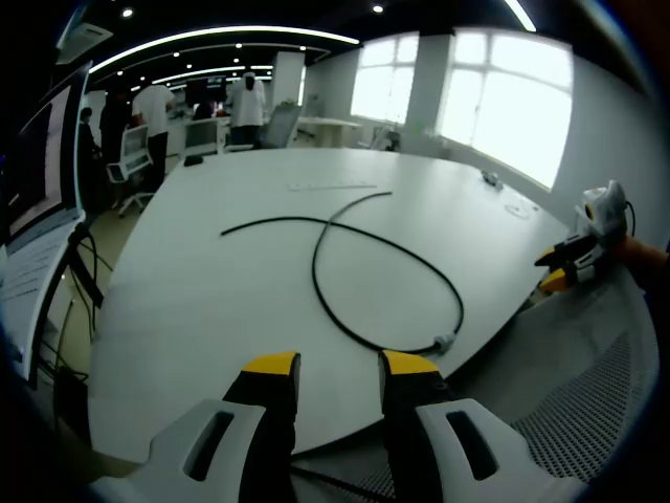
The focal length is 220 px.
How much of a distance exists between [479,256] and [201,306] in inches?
22.64

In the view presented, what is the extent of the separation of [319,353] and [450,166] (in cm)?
172.9

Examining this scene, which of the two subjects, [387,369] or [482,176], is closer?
[387,369]

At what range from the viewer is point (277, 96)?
4.00 meters

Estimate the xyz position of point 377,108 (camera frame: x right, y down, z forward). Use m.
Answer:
(0.650, -2.447, 3.114)

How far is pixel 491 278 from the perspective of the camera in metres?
0.40

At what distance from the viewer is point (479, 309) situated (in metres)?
0.32

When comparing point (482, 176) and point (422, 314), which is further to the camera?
point (482, 176)

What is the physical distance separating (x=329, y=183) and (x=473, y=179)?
115.4 cm

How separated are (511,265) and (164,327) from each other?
2.386 feet

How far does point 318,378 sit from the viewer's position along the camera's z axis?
214 millimetres

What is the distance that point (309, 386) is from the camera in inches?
8.08

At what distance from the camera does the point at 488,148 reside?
1.85m

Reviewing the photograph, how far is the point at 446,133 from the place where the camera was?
226.5 cm

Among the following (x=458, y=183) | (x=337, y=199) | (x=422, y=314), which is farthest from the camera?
(x=458, y=183)

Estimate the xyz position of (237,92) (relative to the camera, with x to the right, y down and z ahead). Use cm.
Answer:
(-118.9, -188.4, 188.1)

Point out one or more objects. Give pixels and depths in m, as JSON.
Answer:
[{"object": "counter", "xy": [210, 315], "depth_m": 0.253}]

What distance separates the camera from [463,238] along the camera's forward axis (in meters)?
0.52
